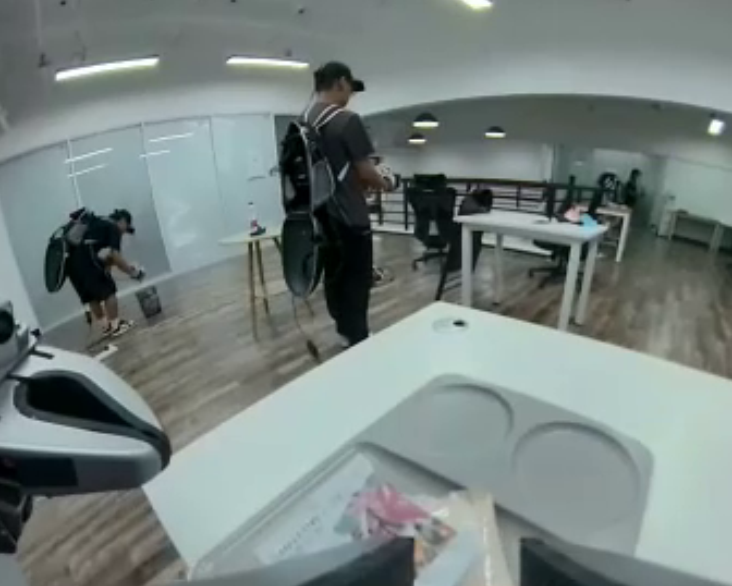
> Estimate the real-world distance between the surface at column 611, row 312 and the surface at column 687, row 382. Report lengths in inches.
98.1in
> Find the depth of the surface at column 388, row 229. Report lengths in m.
5.554m
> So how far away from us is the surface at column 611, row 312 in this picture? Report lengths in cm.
226.6cm
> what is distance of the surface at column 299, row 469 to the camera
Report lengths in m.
0.309m
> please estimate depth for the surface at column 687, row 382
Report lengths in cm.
32.0cm
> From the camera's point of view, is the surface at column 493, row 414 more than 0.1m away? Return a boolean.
True
